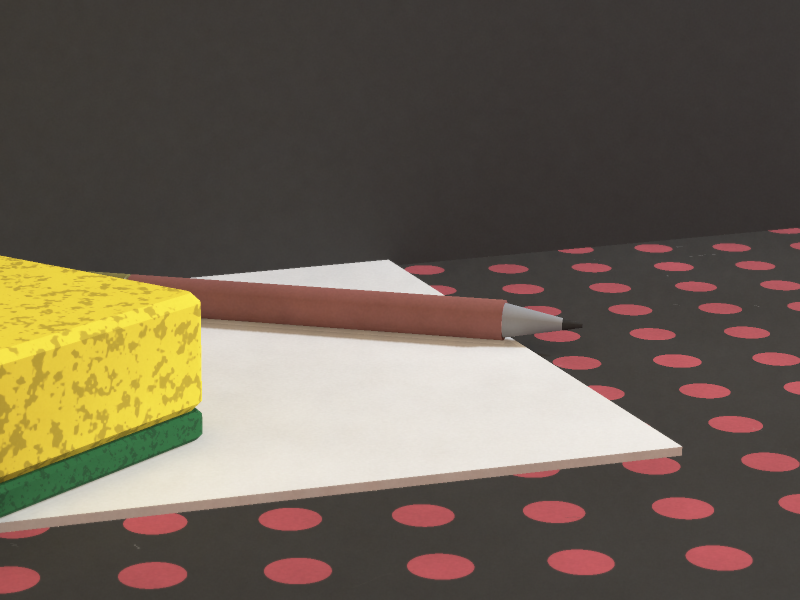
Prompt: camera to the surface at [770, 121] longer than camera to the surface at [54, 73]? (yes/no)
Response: yes

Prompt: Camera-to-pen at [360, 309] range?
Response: approx. 0.451 m

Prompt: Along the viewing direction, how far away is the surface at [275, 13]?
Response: approx. 0.500 m

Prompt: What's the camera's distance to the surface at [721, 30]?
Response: approx. 0.563 m

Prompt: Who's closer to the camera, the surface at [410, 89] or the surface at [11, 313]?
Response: the surface at [11, 313]

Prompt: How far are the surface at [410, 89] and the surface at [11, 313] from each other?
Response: approx. 0.200 m

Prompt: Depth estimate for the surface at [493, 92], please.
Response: approx. 0.534 m

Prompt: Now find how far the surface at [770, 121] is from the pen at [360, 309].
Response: approx. 0.188 m

